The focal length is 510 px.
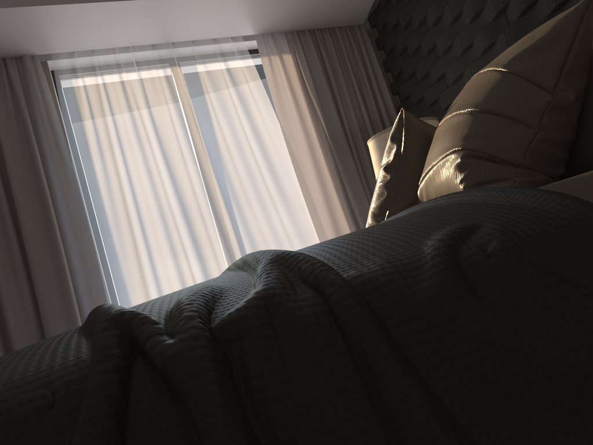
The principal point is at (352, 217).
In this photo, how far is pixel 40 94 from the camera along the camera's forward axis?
3.29 meters

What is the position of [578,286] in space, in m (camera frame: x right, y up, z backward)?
(0.18, -0.05, -0.40)

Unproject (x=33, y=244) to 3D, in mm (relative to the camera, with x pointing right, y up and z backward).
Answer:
(-1899, -163, -3035)

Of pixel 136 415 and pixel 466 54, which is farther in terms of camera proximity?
pixel 466 54

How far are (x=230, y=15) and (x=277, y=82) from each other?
58 centimetres

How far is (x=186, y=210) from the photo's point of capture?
3.50 metres

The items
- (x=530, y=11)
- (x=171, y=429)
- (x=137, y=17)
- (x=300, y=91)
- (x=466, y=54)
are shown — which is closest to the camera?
(x=171, y=429)

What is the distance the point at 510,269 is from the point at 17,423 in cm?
36

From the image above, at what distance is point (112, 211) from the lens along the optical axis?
3.35 m

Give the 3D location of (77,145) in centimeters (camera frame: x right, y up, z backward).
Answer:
(-180, 47, -334)

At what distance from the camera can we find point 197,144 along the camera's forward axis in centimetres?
361

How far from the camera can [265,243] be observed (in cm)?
368

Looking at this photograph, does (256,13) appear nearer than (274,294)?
No

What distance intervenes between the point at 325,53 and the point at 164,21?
1262 mm

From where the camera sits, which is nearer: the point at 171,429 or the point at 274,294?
the point at 171,429

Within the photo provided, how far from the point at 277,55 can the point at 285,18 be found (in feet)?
1.01

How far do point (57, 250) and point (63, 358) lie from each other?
3.11 meters

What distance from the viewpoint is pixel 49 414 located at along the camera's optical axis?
1.07ft

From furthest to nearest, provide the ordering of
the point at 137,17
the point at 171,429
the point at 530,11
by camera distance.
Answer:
the point at 137,17 → the point at 530,11 → the point at 171,429

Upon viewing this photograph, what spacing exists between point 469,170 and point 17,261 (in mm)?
2922

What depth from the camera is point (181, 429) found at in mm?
322

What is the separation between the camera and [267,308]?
1.25 feet

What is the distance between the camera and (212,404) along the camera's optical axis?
305mm
